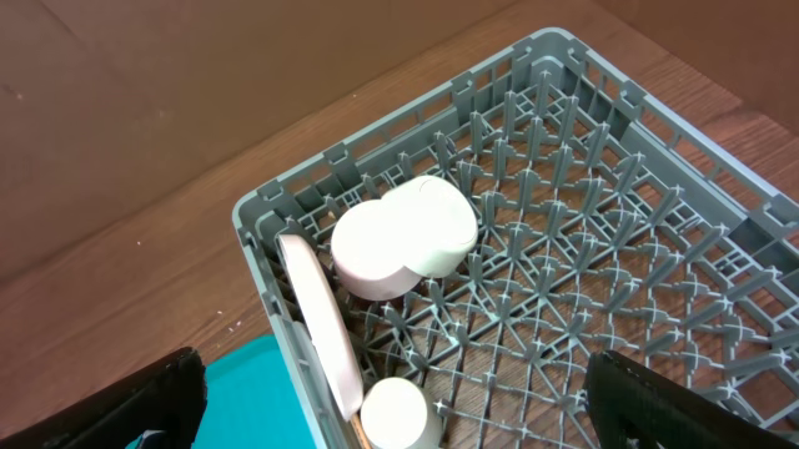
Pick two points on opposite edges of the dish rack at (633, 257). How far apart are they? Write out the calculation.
Real size ≈ 57.1 cm
Edge pixels: (240, 238), (788, 238)
Size in the image = 788 - 240 = 548 px
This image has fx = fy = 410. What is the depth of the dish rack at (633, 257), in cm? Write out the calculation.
Depth = focal length × real size / size in the image = 410 × 57.1 / 548 = 42.7 cm
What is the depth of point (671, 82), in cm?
57.4
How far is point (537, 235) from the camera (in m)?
0.491
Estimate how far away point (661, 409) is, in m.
0.070
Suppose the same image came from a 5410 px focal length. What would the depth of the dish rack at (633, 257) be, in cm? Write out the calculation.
Depth = focal length × real size / size in the image = 5410 × 57.1 / 548 = 563.7 cm
